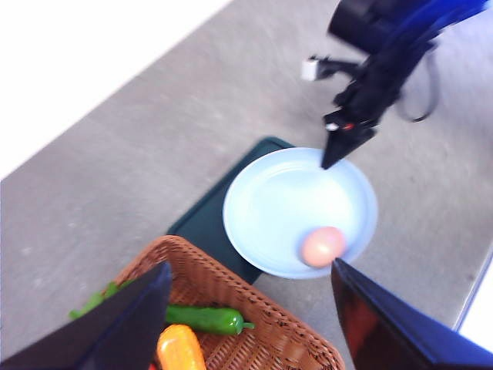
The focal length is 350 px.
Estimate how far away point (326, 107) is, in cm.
69.9
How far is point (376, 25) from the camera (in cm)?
37.8
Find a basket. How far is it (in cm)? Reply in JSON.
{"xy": [281, 342], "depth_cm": 41.4}
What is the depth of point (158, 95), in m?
0.807
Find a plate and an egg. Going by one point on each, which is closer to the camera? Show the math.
Plate: pixel (283, 196), depth: about 51.1 cm
Egg: pixel (324, 244), depth: about 43.8 cm
Comparison: 43.8 < 51.1
Closer: egg
